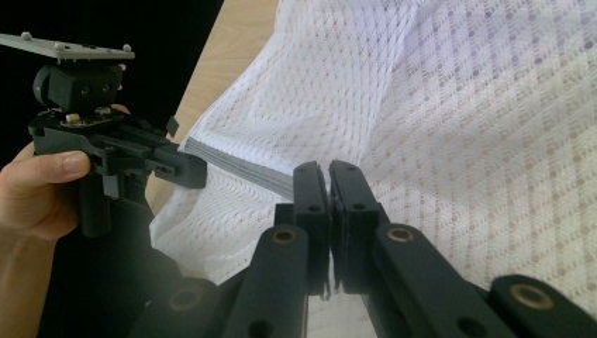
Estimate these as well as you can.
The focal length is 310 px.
Query: the depth at the spot at pixel <57, 217> in centimeters? Digits only.
Result: 25
Query: Depth comparison between the spot at pixel <225, 40> and the spot at pixel <23, 237>: which is farther?
Result: spot at pixel <225, 40>
Query: I'm checking: the spot at pixel <372, 202> further than 4 cm from the camera? Write 1 for yes and 0 for no.
Result: 1
Query: Is it the spot at pixel <316, 107> or the spot at pixel <458, 82> that's closer to the camera?
Result: spot at pixel <458, 82>
Query: Tell me how far into the scene the spot at pixel <245, 199> sits, measured from the camera. Measure in centimeters. Digits only.
Result: 20
Query: Estimate the true distance between the spot at pixel <225, 40> and the spot at pixel <57, 217>. Measure in centimeters. Digits only.
Result: 27
